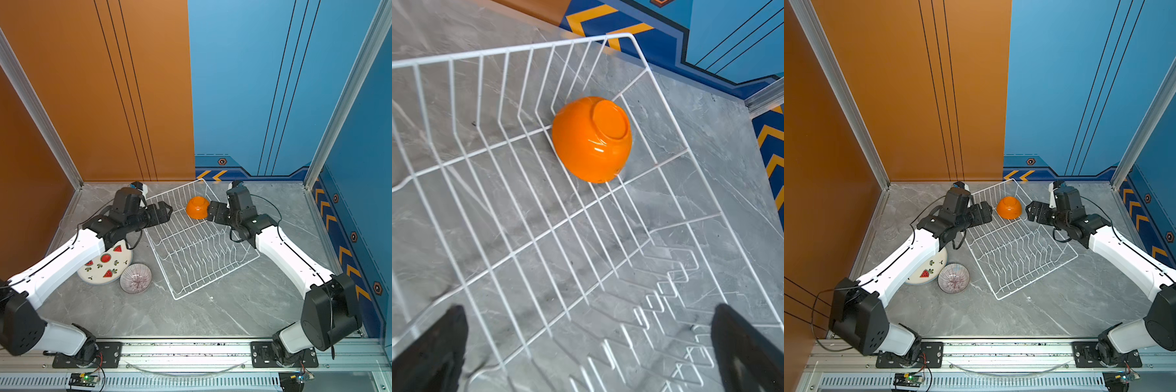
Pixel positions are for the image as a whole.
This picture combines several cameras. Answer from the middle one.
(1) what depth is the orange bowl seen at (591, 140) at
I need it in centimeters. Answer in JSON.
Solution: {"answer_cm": 31.5}
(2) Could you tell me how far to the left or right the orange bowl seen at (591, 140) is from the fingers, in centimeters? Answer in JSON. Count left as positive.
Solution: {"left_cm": -0.4}
